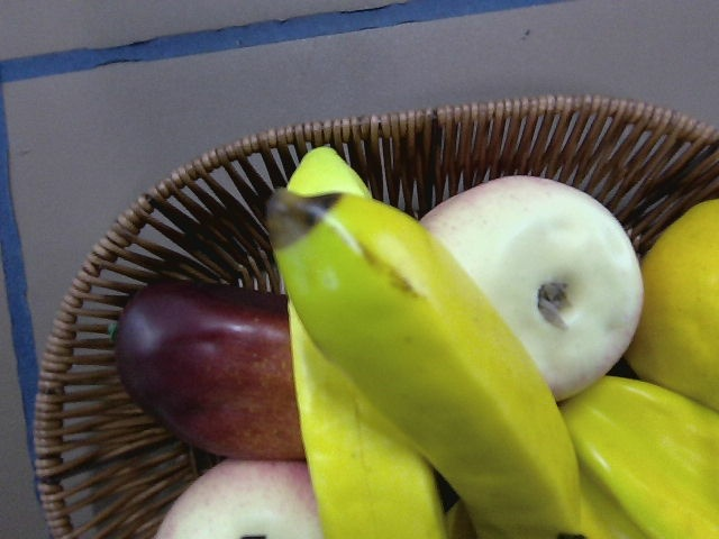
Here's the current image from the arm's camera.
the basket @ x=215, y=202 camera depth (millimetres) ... 199
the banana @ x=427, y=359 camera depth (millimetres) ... 113
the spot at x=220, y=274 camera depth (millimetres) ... 219
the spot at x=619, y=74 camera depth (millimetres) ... 233
